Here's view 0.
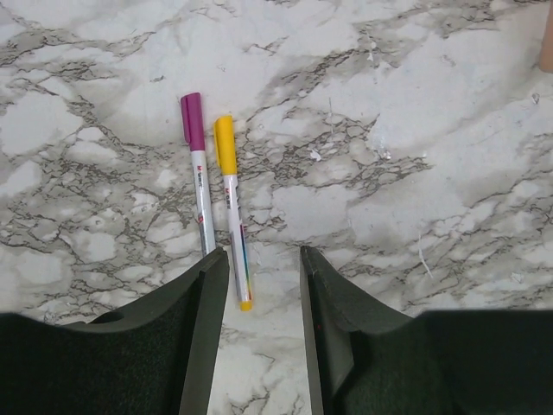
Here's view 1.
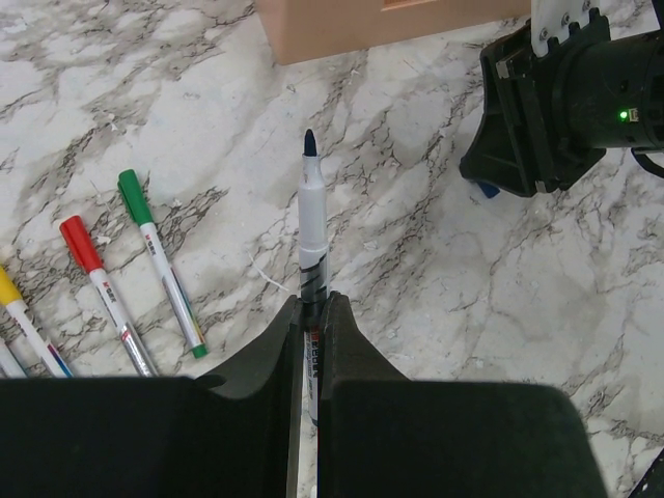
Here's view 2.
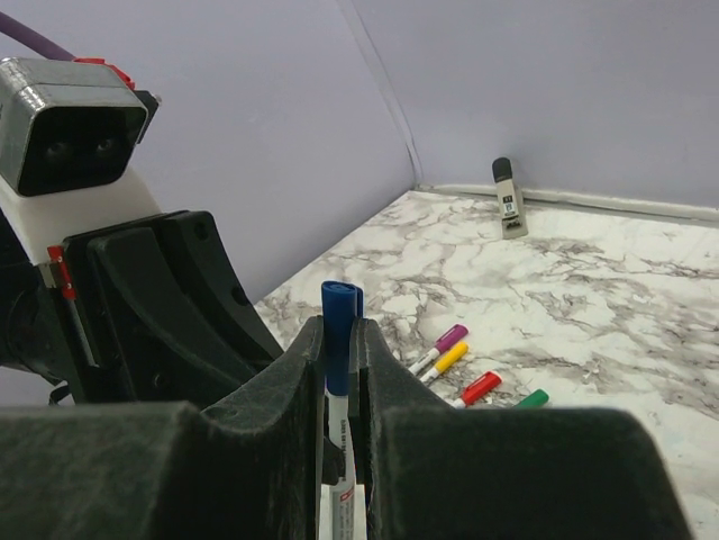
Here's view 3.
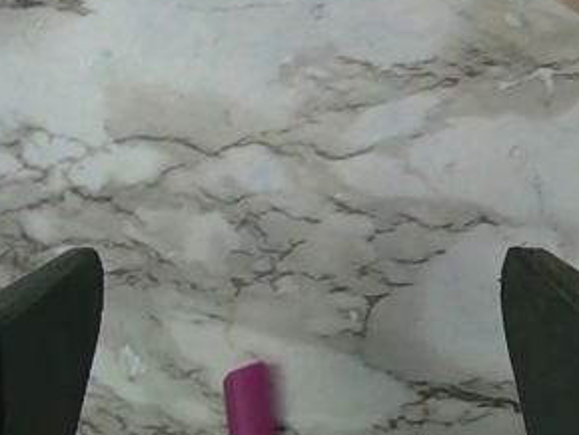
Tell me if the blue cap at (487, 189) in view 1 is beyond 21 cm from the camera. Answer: yes
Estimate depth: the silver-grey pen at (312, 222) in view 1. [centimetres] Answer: 12.0
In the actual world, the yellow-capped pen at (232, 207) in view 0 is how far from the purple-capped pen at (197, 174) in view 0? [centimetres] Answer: 3.4
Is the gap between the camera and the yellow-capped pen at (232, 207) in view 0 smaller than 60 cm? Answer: yes
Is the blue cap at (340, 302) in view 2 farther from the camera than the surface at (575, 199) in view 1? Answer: no
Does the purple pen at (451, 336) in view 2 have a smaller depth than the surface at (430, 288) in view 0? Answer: no
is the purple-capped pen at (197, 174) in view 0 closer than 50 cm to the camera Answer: yes
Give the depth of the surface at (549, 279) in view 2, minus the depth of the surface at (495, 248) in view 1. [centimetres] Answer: 16.9
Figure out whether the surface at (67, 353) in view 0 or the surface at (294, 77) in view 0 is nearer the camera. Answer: surface at (67, 353) in view 0
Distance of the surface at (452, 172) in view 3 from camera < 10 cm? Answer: no
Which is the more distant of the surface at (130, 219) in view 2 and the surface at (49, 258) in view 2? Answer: surface at (130, 219) in view 2
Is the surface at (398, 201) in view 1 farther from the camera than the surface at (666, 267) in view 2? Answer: no
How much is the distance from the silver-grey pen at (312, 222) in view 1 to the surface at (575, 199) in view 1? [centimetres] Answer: 32.4
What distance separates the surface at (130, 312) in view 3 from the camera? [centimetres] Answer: 25.2
